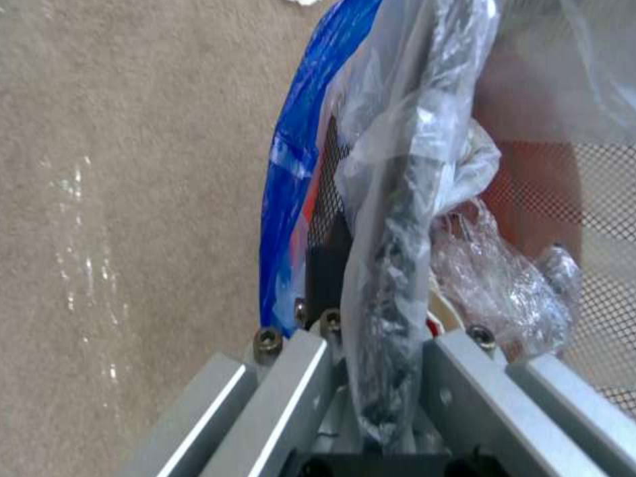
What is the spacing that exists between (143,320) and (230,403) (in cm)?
27.9

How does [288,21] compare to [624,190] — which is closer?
[624,190]

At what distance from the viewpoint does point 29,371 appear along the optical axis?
27.4 centimetres

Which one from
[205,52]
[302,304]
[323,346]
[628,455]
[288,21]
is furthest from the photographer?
[288,21]

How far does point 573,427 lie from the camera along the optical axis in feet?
0.23

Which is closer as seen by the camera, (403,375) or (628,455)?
(628,455)

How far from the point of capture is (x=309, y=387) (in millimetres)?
85

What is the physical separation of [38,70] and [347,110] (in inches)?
11.76

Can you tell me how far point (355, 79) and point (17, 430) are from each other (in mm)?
340

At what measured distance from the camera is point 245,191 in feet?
1.21

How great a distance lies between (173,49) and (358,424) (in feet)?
1.13

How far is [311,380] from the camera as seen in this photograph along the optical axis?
86mm

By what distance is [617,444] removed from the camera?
0.06m

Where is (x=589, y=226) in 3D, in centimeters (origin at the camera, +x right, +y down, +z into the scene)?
(17.5, -0.6, 21.0)

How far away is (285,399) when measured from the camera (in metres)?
0.08

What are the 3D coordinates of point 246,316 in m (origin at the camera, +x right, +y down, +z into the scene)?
(-0.080, 0.066, 0.367)

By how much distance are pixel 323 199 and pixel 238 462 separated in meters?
0.11

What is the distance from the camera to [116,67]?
1.029 feet

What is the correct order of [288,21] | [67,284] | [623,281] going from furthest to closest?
1. [288,21]
2. [67,284]
3. [623,281]

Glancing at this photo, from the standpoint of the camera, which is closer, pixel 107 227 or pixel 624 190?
pixel 624 190

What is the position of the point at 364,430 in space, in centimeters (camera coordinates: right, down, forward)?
(1.3, 4.2, 9.5)

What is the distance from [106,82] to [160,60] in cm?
5.3

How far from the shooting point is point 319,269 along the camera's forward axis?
0.469 feet
